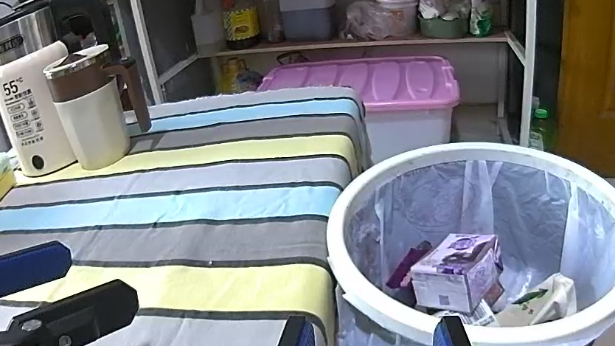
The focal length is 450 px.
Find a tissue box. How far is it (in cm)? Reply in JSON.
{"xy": [456, 273], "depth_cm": 34.5}
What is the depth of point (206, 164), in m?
0.46
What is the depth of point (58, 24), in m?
0.45
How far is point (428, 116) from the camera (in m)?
1.05
